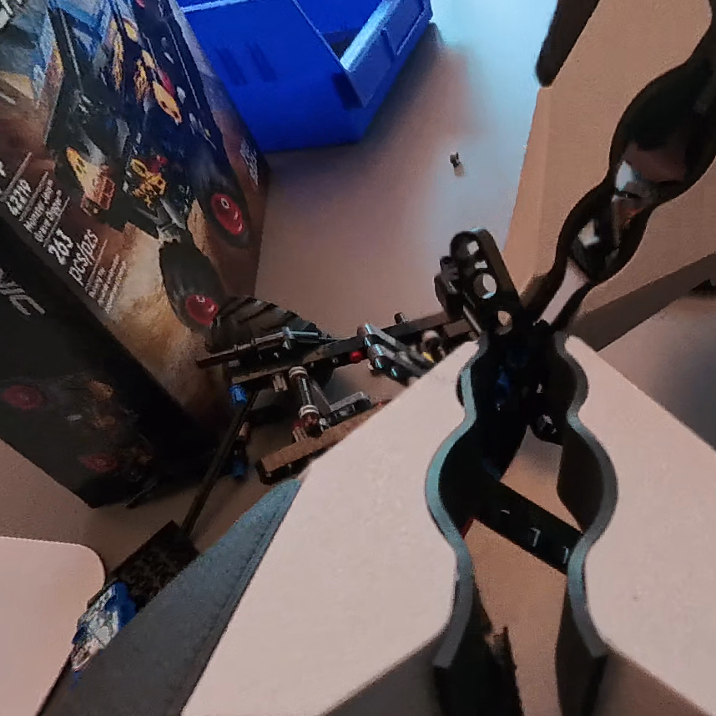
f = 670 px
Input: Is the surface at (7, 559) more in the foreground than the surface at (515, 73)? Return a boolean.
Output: true
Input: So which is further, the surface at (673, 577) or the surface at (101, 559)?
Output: surface at (101, 559)
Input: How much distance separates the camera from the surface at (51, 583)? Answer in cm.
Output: 32.3
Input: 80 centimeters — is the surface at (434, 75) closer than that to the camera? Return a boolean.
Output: true
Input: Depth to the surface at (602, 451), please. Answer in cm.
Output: 9.2
